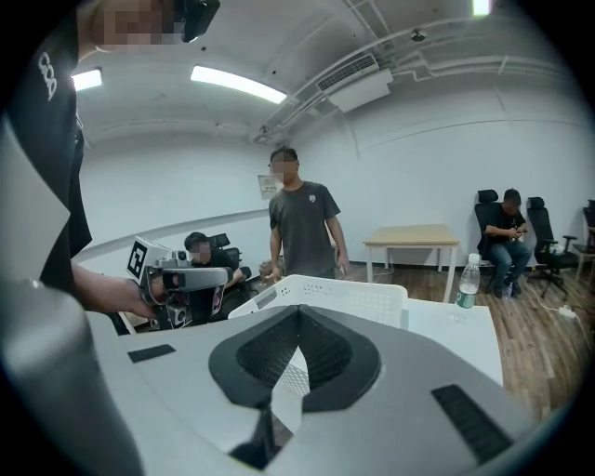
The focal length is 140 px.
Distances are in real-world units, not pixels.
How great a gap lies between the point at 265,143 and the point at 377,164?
2.58 m

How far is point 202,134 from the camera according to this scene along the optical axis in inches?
81.09

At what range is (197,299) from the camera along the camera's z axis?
189 millimetres

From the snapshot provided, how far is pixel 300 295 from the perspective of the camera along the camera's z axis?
1.585 feet

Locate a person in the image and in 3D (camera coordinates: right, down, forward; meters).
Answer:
(303, 227), at (0.035, -0.068, 0.959)

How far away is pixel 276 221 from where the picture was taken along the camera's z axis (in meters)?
1.08

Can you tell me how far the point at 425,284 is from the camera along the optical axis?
1.52 metres

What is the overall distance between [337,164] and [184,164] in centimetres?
284.1

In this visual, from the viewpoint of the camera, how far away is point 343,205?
265.8 cm

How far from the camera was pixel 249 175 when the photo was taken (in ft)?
9.19

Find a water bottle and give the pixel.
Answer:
(467, 280)

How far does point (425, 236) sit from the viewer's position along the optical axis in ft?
4.00

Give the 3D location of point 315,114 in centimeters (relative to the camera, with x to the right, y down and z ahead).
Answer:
(35.6, -253.9, 236.1)

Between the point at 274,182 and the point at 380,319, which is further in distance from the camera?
the point at 274,182

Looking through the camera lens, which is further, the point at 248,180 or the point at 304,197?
the point at 248,180

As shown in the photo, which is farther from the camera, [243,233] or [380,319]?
[243,233]

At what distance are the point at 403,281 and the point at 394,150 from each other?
203.4 centimetres

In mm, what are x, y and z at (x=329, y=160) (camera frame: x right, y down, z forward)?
(631, -1561, 2612)

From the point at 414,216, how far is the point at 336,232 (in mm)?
1762
